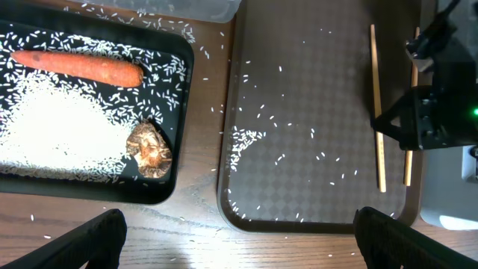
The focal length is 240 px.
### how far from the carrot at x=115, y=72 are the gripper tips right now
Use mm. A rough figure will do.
approximately 236mm

